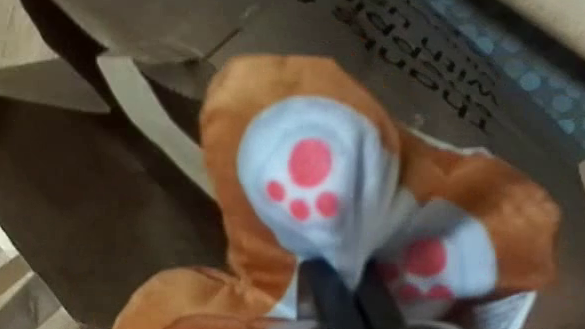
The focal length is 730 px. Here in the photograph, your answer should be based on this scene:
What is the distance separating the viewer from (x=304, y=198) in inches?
6.00

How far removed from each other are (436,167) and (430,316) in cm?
3.3

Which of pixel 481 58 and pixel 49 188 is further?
pixel 481 58

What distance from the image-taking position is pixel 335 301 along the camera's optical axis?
14.6 cm

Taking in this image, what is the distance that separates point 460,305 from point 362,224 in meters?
0.032

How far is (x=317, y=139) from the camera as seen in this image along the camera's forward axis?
0.153m

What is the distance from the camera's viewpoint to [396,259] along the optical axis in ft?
0.536

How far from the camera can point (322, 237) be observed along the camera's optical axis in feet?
0.504

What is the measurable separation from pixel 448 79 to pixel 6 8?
3.651 ft

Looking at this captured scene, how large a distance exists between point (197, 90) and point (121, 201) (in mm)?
141

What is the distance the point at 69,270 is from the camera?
0.351 metres

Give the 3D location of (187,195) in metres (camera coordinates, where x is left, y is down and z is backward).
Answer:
(0.067, 0.020, -0.462)

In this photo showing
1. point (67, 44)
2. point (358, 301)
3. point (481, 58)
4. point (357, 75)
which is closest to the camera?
point (358, 301)

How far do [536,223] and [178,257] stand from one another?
0.278 meters

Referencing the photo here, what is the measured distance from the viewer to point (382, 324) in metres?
0.139

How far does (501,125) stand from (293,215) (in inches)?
11.47

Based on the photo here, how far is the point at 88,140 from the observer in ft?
1.375

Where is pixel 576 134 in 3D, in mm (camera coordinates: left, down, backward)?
(-165, -16, -457)

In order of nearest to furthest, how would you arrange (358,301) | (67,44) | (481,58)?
(358,301), (67,44), (481,58)

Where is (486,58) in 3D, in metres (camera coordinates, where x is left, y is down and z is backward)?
(-0.113, -0.061, -0.459)

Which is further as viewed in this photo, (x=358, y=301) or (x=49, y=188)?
(x=49, y=188)

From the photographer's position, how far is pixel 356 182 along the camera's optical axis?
0.505ft

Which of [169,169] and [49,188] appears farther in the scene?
[169,169]
